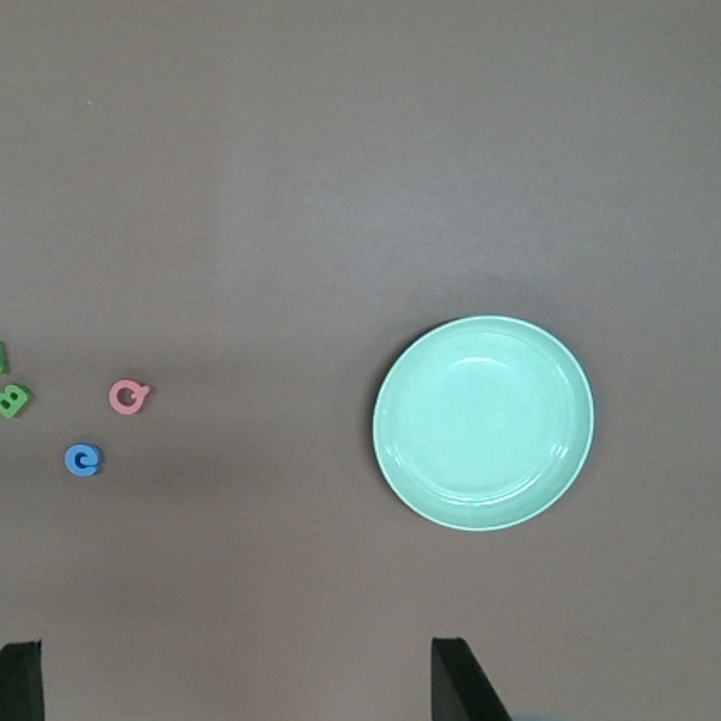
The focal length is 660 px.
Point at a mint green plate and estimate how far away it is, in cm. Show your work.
Position in the image: (486, 404)
Opposite edges: (374, 424), (592, 424)
Apparent size = 592 - 374 = 218 px
Physical size: about 19.7 cm
Distance from the camera = focal length * physical size / apparent size = 660 * 19.7 / 218 = 59.6 cm
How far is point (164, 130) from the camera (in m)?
0.577
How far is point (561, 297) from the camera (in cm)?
59.4
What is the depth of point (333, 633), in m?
0.661
